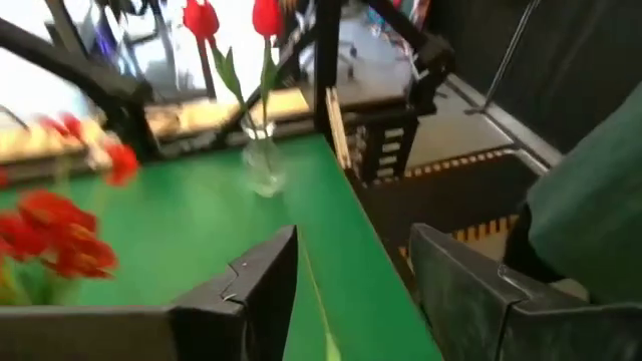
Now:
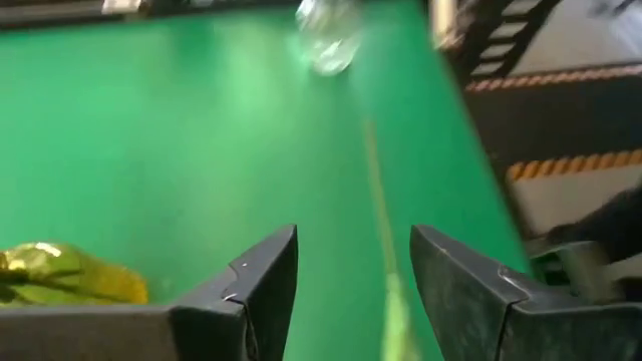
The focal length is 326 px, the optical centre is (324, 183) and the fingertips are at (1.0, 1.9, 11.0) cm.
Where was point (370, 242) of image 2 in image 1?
[311, 313]
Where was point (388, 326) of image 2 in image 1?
[329, 359]
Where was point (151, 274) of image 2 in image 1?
out of view
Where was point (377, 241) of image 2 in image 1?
[315, 312]
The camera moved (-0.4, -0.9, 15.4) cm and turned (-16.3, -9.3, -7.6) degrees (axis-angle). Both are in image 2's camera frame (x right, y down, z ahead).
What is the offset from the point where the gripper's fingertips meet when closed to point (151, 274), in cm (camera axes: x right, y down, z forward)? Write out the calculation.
Same point in image 1: out of view, so can't triangulate
Depth by eye ≈ 30.0 cm
Right of the camera = (x − centre x) × depth ÷ focal length = (151 − 324) × 30.0 ÷ 326 = -15.9 cm
Down from the camera = (y − centre y) × depth ÷ focal length = (274 − 183) × 30.0 ÷ 326 = 8.4 cm
From the fingertips = (right, down, depth) − fingertips = (-15.9, 8.4, 30.0) − (1.0, 1.9, 11.0) = (-16.9, 6.5, 19.0) cm
If I closed now, would that point be between the fingertips? no
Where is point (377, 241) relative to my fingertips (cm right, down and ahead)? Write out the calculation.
Same point in image 1: (315, 312)
Lens distortion: small, but there's too little parallax to triangulate reliably
Depth by eye ≈ 31.2 cm
Right of the camera = (x − centre x) × depth ÷ focal length = (377 − 324) × 31.2 ÷ 326 = 5.1 cm
Down from the camera = (y − centre y) × depth ÷ focal length = (241 − 183) × 31.2 ÷ 326 = 5.6 cm
From the fingertips = (right, down, depth) − fingertips = (5.1, 5.6, 31.2) − (1.0, 1.9, 11.0) = (4.1, 3.7, 20.2) cm
If I closed now, would that point be between the fingertips? no
